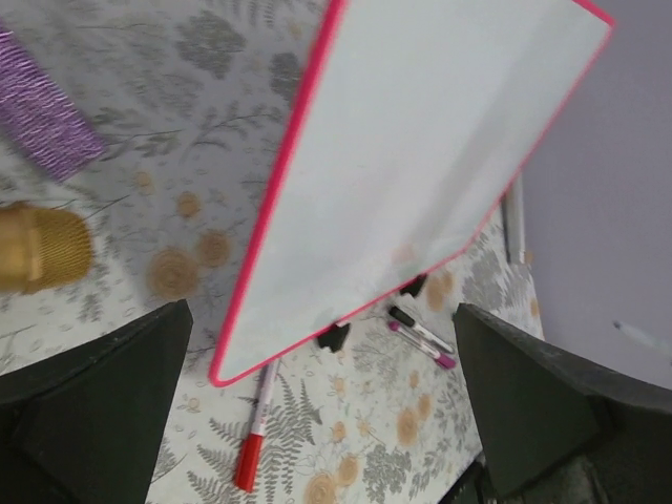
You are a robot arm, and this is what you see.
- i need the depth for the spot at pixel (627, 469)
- 0.064 m
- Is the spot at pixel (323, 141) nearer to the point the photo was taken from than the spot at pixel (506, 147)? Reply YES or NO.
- YES
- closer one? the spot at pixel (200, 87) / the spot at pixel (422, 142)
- the spot at pixel (422, 142)
